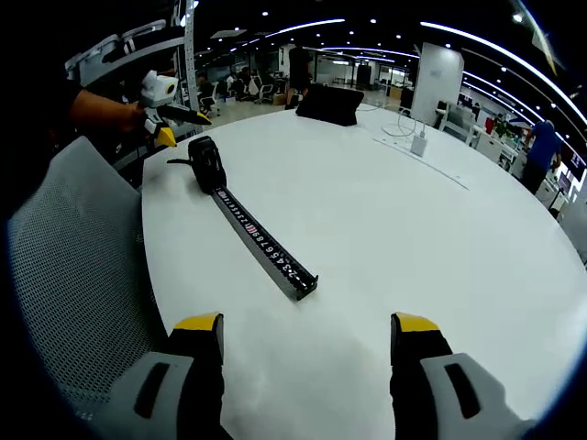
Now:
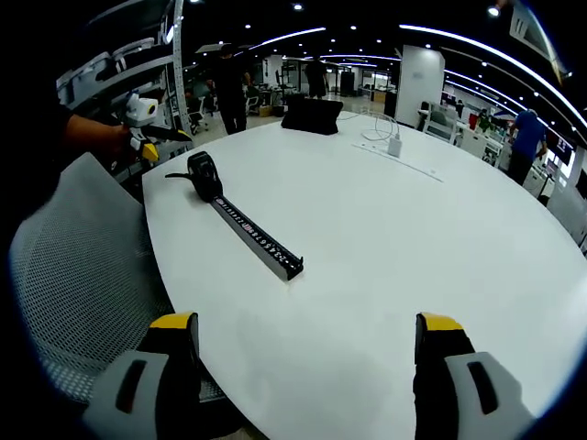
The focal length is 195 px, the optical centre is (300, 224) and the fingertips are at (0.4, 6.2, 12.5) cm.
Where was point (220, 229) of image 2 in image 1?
[220, 228]
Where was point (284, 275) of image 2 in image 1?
[294, 294]
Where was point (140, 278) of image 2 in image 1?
[130, 282]
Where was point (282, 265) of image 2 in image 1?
[291, 282]
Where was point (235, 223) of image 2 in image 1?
[237, 222]
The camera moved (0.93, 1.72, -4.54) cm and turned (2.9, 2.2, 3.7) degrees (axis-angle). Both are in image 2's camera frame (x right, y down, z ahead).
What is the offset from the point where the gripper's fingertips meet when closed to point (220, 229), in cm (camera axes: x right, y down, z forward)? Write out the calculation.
Match in image 1: (220, 228)
Lens distortion: small
With the camera's turn undone = (220, 228) rotated by (-2.9, -2.2, -3.7) degrees = (212, 244)
Shift in y = 244 − 229 = 15 px
Pixels from centre = 244 − 224 = 20 px
Depth = (focal length × move down − pixels from centre × move ahead) ÷ shift = (195 × 1.72 − 20 × (-4.54)) ÷ 15 = (335.4 − (-90.8)) ÷ 15 = 426.2 ÷ 15 = 28.4 cm
Right of the camera ≈ -12.4 cm
Down from the camera ≈ 0.8 cm
From the fingertips = (right, down, depth) − fingertips = (-12.4, 0.8, 28.4) − (0.4, 6.2, 12.5) = (-12.8, -5.4, 15.9) cm
Between the fingers? no
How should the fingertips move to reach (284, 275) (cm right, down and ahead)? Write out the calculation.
Match in image 1: (294, 294)
Lens distortion: small
With the camera's turn undone = (294, 294) rotated by (-2.9, -2.2, -3.7) degrees = (291, 306)
Shift in y = 306 − 275 = 31 px
Pixels from centre = 306 − 224 = 82 px
Depth = (focal length × move down − pixels from centre × move ahead) ÷ shift = (195 × 1.72 − 82 × (-4.54)) ÷ 31 = (335.4 − (-372.28)) ÷ 31 = 707.68 ÷ 31 = 22.8 cm
Right of the camera = (x − centre x) × depth ÷ focal length = (284 − 300) × 22.8 ÷ 195 = -1.9 cm
Down from the camera = (y − centre y) × depth ÷ focal length = (275 − 224) × 22.8 ÷ 195 = 6.0 cm
From the fingertips = (right, down, depth) − fingertips = (-1.9, 6.0, 22.8) − (0.4, 6.2, 12.5) = (-2.3, -0.2, 10.3) cm
Between the fingers? no
